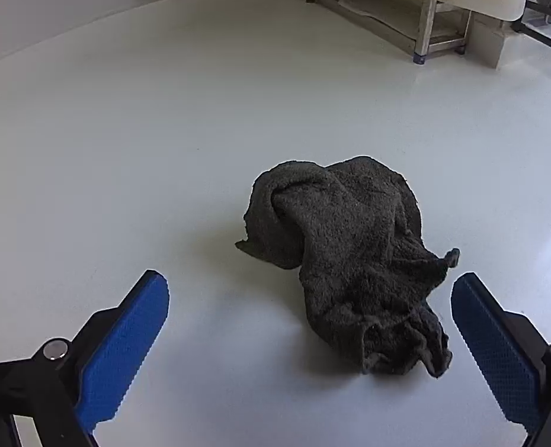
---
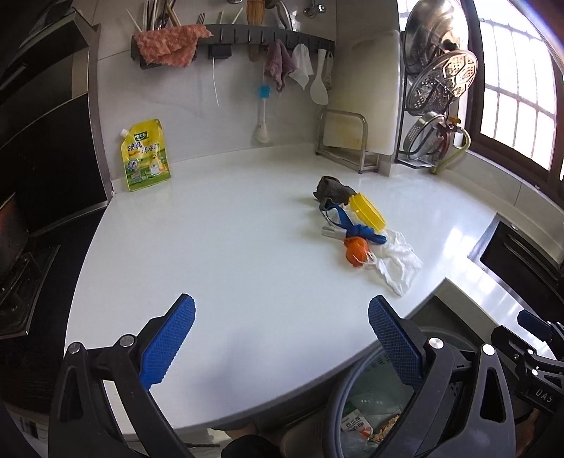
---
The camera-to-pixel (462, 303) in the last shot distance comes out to 21 cm.
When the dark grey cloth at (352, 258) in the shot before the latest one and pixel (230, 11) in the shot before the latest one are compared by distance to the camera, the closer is the dark grey cloth at (352, 258) in the shot before the latest one.
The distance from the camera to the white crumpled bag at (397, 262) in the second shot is 24 cm.
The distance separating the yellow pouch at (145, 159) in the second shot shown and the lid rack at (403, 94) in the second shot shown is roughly 71 cm.
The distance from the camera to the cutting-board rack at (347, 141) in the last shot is 58 cm.
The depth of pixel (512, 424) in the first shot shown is 12 cm.
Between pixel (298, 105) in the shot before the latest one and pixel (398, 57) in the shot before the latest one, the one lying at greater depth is pixel (398, 57) in the shot before the latest one.
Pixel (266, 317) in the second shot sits 20 cm from the camera.
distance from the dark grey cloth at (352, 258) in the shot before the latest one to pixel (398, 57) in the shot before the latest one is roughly 26 cm
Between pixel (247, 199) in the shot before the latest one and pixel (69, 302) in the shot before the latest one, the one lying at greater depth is pixel (247, 199) in the shot before the latest one.
